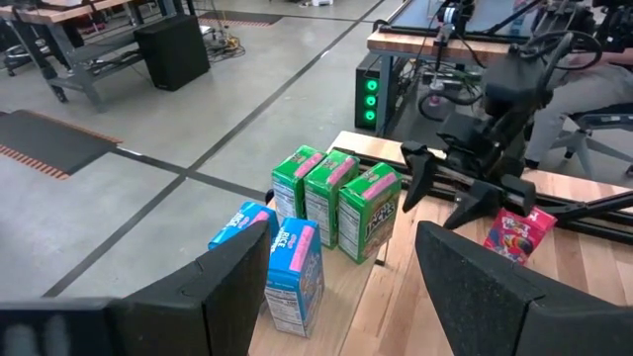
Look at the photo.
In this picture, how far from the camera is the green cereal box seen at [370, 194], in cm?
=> 37.2 cm
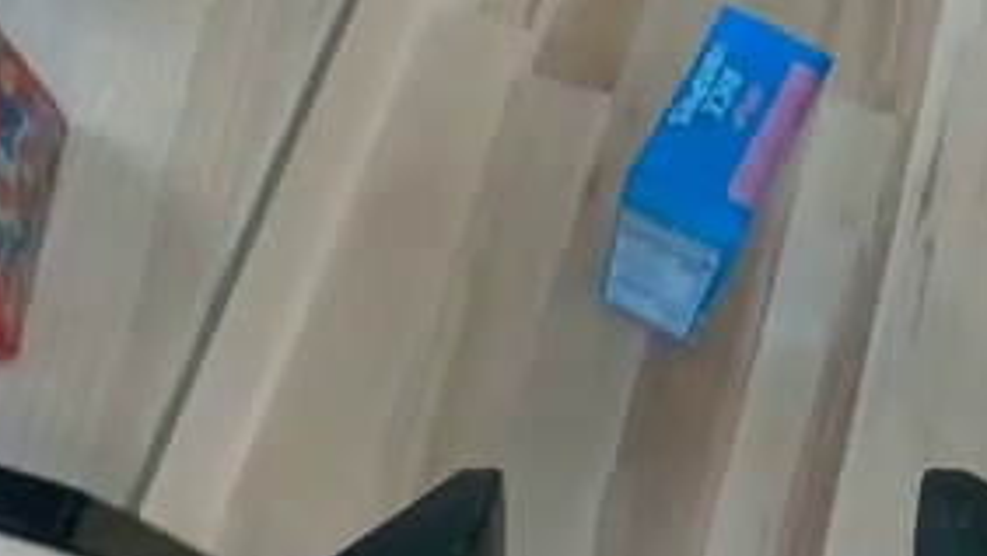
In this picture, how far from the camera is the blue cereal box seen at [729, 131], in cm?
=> 35.5 cm
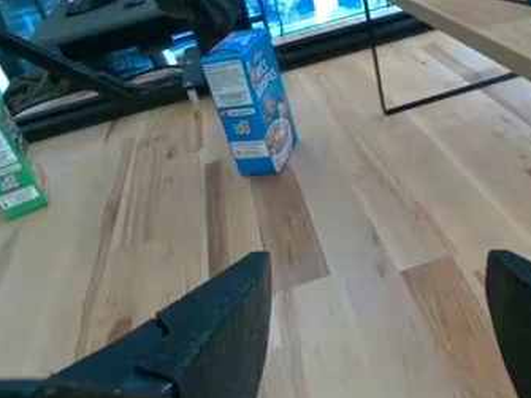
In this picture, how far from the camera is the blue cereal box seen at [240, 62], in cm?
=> 44.3 cm
